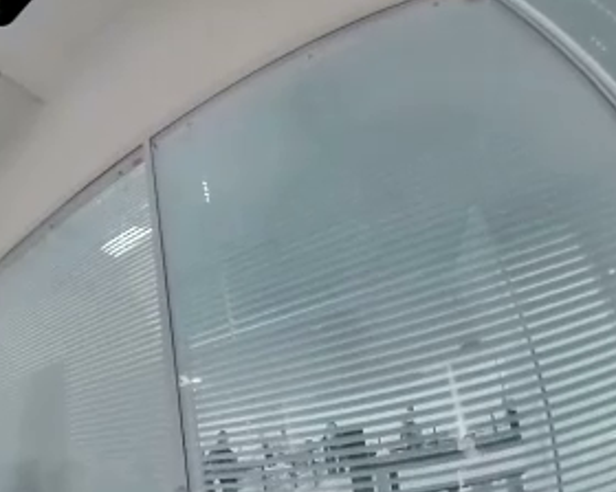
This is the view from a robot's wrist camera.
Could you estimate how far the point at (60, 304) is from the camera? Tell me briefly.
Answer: From where the picture was taken, the point at (60, 304) is about 936 mm away.
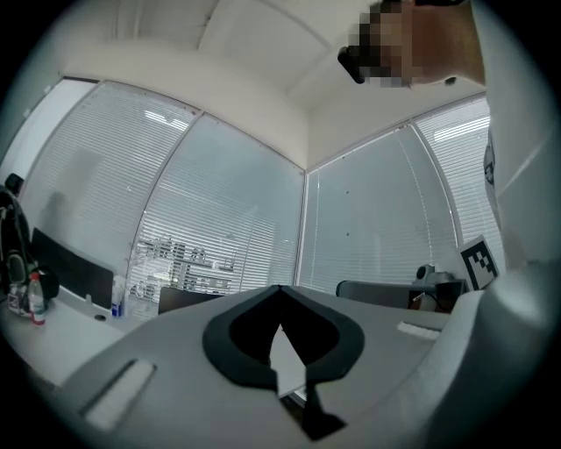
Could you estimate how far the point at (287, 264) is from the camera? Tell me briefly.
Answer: From where the picture was taken, the point at (287, 264) is about 1139 mm away.
